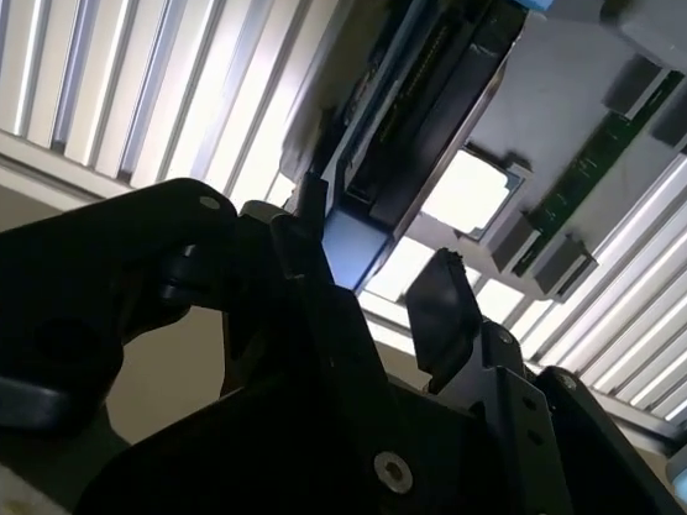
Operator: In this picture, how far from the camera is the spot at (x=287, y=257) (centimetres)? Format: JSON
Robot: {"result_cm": 9.9}
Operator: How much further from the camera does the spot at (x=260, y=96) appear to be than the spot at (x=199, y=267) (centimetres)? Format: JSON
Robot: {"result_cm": 18.6}
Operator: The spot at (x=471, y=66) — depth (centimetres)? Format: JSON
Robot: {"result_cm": 12.3}
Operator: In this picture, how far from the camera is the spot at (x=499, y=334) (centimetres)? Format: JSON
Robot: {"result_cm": 11.4}
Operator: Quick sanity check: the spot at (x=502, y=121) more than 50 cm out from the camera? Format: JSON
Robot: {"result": false}
